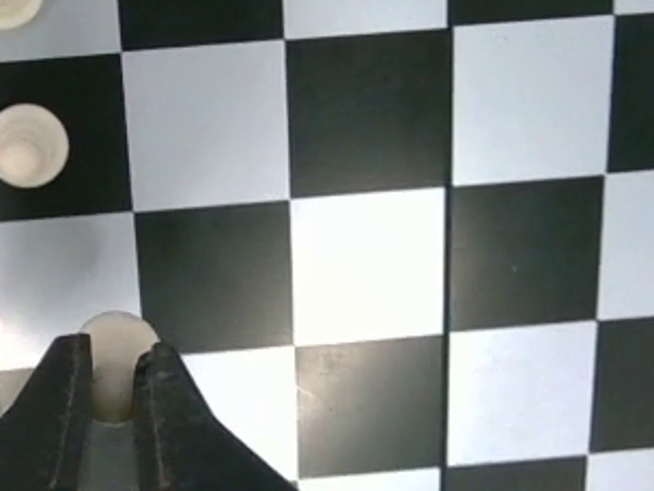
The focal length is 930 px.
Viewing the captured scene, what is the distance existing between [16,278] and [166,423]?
0.309 feet

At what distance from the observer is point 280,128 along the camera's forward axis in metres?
0.186

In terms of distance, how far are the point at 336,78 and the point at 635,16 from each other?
0.195 feet

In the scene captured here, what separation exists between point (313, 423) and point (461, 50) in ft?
0.271

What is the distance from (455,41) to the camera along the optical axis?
0.189 m

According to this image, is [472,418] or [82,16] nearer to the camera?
[82,16]

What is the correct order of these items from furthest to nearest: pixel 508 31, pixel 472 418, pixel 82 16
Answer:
pixel 472 418 > pixel 508 31 > pixel 82 16

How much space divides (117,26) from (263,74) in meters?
0.030

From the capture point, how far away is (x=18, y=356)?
0.185m

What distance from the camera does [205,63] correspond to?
179 millimetres

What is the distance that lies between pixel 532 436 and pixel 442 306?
0.038 m

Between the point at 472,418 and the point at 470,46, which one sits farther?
the point at 472,418

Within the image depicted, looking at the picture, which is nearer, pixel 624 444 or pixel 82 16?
pixel 82 16

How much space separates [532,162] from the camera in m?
0.200

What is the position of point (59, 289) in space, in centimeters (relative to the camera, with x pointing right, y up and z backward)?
(-5.4, -0.9, -18.4)

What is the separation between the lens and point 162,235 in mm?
186

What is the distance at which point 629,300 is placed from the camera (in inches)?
8.39

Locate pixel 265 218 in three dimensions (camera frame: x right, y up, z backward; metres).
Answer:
(-0.013, 0.005, -0.190)

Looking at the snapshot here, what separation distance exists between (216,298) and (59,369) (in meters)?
0.076

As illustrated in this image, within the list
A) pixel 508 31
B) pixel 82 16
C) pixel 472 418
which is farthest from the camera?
pixel 472 418

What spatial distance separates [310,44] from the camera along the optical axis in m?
0.183

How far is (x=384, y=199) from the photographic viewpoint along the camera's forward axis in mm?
195

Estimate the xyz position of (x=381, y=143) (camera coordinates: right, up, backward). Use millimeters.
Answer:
(10, 20, -191)
